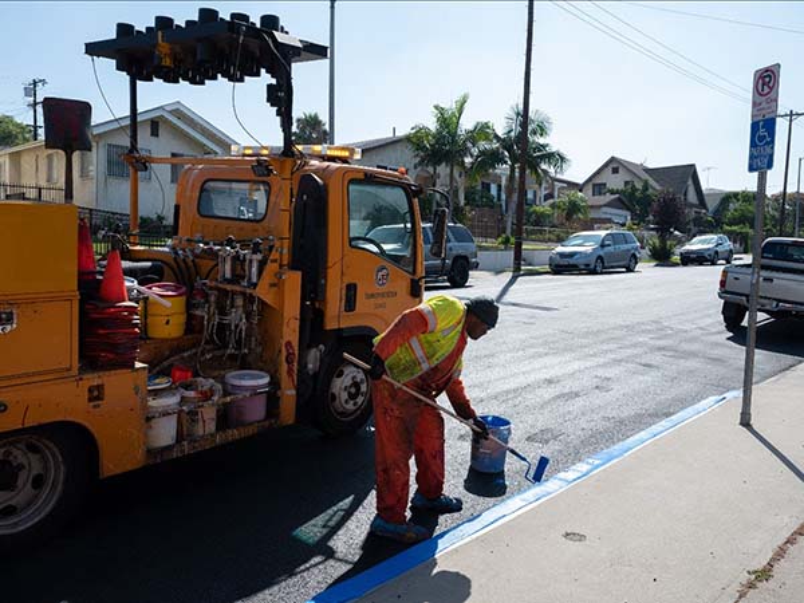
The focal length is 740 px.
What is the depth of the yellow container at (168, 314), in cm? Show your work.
Opposite edges: (165, 281), (165, 339)
Actual size ≈ 39.2 cm
Size in pixels = 339 - 281 = 58 px
Distance = focal length × actual size / size in pixels = 740 × 39.2 / 58 = 500.1 cm
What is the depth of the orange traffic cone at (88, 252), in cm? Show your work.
Opposite edges: (86, 219), (86, 278)
Actual size ≈ 33.8 cm
Size in pixels = 278 - 219 = 59 px
Distance = focal length × actual size / size in pixels = 740 × 33.8 / 59 = 423.9 cm
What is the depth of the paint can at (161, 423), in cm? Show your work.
Opposite edges: (163, 390), (161, 449)
Actual size ≈ 36.1 cm
Size in pixels = √((163 - 161)² + (449 - 390)²) = 59 px
Distance = focal length × actual size / size in pixels = 740 × 36.1 / 59 = 452.8 cm
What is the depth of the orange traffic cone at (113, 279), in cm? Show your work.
Opposite edges: (111, 249), (121, 302)
Actual size ≈ 30.7 cm
Size in pixels = √((121 - 111)² + (302 - 249)²) = 54 px
Distance = focal length × actual size / size in pixels = 740 × 30.7 / 54 = 420.7 cm
